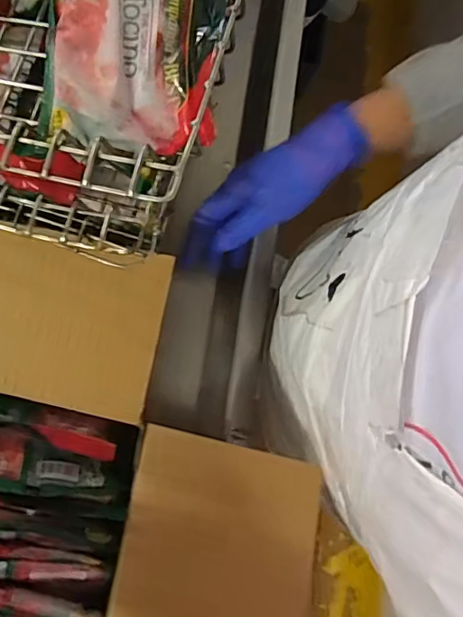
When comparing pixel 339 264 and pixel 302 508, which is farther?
pixel 302 508

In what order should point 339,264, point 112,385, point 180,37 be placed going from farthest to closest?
point 112,385, point 339,264, point 180,37

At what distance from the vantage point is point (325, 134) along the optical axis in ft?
1.328

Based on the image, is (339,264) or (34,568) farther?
(34,568)

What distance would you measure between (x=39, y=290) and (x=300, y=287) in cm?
19.9

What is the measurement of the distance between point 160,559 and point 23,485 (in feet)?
0.358

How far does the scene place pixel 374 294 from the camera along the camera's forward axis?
0.281 m

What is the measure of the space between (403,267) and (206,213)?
0.215 metres

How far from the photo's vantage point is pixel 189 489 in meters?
0.419

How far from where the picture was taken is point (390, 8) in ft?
4.484

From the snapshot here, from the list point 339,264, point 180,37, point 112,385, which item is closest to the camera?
point 180,37

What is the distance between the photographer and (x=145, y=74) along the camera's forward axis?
30.6cm

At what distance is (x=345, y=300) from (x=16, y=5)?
1.099 feet

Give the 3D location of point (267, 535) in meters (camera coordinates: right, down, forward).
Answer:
(0.020, 0.150, 0.422)

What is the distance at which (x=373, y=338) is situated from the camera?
0.270 metres

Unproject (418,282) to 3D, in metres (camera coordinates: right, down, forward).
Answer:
(0.077, -0.014, 0.241)

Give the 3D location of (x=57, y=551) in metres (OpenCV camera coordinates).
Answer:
(-0.132, 0.172, 0.426)

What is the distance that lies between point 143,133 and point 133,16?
81 mm

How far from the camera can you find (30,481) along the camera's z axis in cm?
41.3

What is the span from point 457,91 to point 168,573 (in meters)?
0.398

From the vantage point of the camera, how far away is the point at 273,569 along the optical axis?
42.0 cm

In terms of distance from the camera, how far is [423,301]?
0.769 ft
